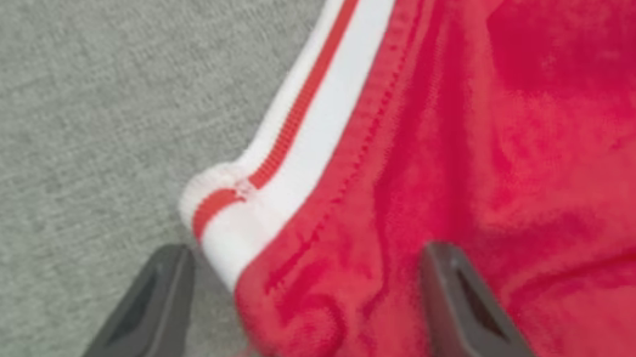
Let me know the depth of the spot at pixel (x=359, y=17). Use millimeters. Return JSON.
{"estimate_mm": 126}
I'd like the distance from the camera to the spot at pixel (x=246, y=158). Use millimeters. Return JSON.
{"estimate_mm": 110}
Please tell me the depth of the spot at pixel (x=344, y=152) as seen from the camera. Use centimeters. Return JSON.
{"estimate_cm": 10.8}
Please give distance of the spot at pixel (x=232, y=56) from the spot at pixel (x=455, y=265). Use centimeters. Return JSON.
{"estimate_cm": 6.3}
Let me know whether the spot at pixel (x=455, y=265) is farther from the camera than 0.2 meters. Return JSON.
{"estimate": false}
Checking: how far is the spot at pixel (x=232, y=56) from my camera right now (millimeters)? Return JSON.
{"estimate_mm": 125}
